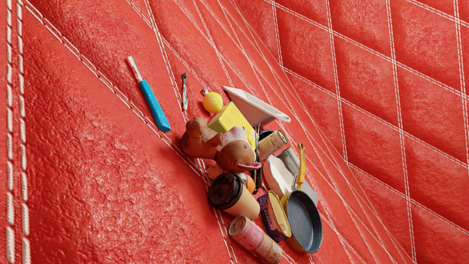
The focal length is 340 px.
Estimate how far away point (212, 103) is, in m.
1.04
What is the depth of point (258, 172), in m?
0.99
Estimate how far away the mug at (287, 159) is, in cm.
132.8
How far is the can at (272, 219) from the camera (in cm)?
97.5
